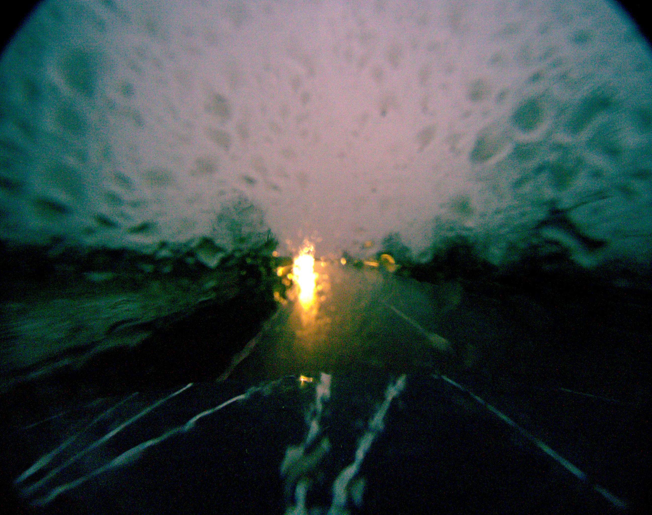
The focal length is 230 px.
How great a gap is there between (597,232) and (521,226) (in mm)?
5523

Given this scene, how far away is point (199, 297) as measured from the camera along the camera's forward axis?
2425 cm

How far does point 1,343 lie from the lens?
10346mm

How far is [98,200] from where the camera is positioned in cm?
561

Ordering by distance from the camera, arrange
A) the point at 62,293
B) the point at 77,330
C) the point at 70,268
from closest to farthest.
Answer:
1. the point at 70,268
2. the point at 77,330
3. the point at 62,293

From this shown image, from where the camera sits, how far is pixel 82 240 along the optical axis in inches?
214

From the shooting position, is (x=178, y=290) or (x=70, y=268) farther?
(x=178, y=290)

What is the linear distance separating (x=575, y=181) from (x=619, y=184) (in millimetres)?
3269

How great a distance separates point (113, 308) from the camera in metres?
18.4

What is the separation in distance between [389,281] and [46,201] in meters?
13.5

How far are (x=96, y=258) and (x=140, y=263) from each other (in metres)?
94.2

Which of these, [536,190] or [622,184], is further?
[536,190]

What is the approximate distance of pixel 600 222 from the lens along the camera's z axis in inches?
705

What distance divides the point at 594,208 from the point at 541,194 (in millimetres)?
4077

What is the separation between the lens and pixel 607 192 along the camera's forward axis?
1893 cm

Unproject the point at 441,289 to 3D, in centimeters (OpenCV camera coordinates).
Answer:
(509, 133, 1025)

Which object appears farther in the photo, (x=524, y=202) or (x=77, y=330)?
(x=524, y=202)

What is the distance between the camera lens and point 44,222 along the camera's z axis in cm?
482

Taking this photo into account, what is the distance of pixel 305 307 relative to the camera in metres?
7.51

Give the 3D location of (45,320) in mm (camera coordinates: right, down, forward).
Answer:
(-17958, 3833, 14568)

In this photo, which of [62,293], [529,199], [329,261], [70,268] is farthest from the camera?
[329,261]

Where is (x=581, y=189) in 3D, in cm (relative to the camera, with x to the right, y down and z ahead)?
(2270, -627, 2041)

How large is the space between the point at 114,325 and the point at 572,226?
3667 cm
